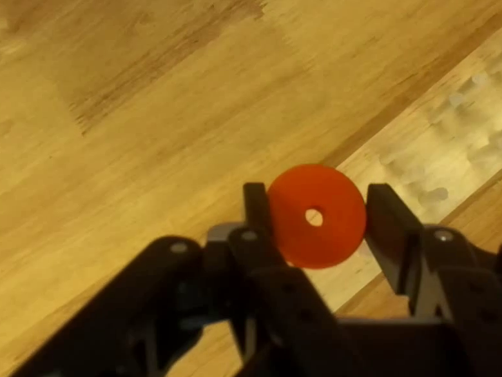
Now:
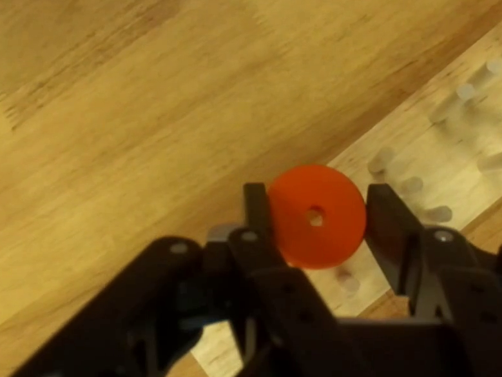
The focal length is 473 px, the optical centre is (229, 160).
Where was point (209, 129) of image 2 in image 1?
[247, 131]
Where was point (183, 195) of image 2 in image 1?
[228, 186]
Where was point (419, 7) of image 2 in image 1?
[418, 30]
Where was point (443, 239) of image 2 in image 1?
on the gripper
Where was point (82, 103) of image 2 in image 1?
[141, 111]
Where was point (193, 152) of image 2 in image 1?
[235, 150]
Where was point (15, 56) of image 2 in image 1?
[82, 73]
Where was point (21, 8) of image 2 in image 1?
[86, 33]
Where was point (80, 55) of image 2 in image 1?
[138, 72]
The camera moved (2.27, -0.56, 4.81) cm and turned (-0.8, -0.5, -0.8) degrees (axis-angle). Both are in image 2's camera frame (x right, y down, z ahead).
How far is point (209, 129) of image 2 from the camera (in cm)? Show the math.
In image 1: (247, 131)
Lens distortion: small
Corrected for the turn = (247, 131) rotated by (0.8, 0.5, 0.8) degrees = (252, 125)
Disparity in x = 252 − 209 = 43 px
Pixels from centre = 252 − 229 = 23 px
Depth = (focal length × move right − pixels from centre × move ahead) ÷ disparity = (473 × 2.27 − 23 × 4.81) ÷ 43 = (1073.71 − 110.63) ÷ 43 = 963.08 ÷ 43 = 22.4 cm
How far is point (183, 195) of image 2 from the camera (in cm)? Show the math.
In image 1: (228, 186)
Lens distortion: small
Corrected for the turn = (228, 186) rotated by (0.8, 0.5, 0.8) degrees = (232, 179)
Disparity in x = 232 − 183 = 49 px
Pixels from centre = 232 − 229 = 3 px
Depth = (focal length × move right − pixels from centre × move ahead) ÷ disparity = (473 × 2.27 − 3 × 4.81) ÷ 49 = (1073.71 − 14.43) ÷ 49 = 1059.28 ÷ 49 = 21.6 cm
